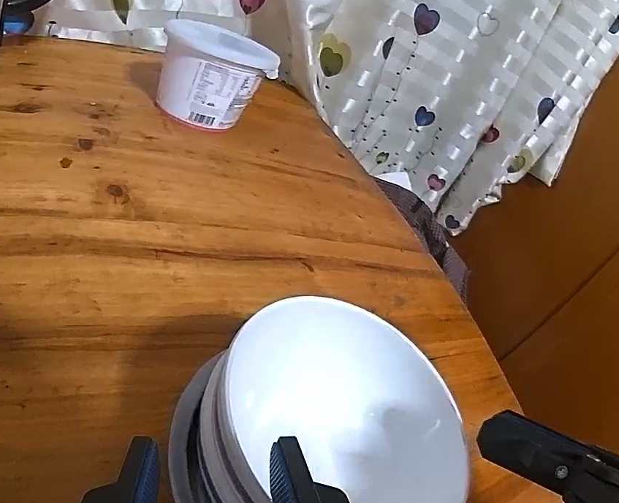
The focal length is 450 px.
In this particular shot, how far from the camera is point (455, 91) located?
897 millimetres

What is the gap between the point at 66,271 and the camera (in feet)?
0.75

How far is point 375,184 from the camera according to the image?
0.55 meters

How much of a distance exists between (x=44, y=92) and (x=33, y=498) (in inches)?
14.74

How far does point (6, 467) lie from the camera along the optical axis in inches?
5.43

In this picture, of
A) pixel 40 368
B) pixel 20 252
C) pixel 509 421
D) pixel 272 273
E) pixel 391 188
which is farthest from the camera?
pixel 391 188

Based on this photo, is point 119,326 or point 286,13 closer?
point 119,326

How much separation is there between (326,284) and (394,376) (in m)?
0.15

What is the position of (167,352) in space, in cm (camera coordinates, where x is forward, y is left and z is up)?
(22.5, 7.5, -5.3)

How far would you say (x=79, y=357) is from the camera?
194 millimetres

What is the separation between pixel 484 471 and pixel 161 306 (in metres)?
0.26

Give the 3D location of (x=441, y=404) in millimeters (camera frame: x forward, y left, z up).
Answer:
(188, -62, -65)

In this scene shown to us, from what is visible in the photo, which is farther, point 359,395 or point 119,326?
point 119,326

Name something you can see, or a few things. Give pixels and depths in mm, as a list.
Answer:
- tilted top bowl (343,424): 184 mm

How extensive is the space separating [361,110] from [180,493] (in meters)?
0.75

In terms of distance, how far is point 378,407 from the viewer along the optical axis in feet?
0.63

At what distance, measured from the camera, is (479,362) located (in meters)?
0.38

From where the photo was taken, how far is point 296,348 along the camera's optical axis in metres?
0.18
